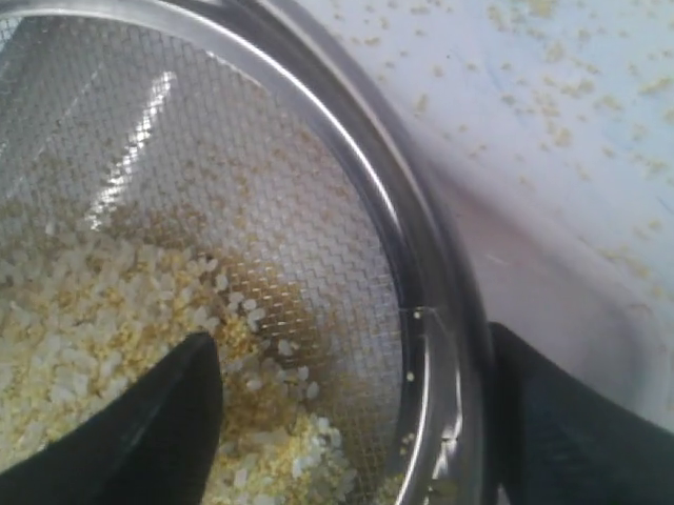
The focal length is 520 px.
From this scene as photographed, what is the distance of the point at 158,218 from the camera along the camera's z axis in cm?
13.5

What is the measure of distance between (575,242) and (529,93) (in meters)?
0.04

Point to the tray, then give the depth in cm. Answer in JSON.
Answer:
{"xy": [569, 285], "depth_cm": 12.6}

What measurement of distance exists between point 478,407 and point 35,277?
11.5cm

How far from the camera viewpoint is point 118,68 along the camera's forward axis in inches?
5.09

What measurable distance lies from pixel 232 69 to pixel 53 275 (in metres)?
0.07

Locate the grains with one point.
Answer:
(95, 317)

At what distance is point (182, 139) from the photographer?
0.431 ft

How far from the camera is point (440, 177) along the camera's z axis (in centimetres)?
12.8

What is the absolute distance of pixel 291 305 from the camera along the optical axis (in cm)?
13.0

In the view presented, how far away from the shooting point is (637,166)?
0.12 m

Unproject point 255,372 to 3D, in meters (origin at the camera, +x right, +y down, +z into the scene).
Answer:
(-0.017, 0.029, 0.108)

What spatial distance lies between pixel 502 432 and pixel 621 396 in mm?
71

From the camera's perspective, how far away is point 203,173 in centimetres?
13.2

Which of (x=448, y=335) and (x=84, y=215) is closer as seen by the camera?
(x=448, y=335)

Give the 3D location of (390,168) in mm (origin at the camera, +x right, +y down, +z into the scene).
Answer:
(12, -14, 112)

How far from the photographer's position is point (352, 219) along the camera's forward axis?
123mm

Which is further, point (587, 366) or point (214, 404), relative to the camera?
point (587, 366)
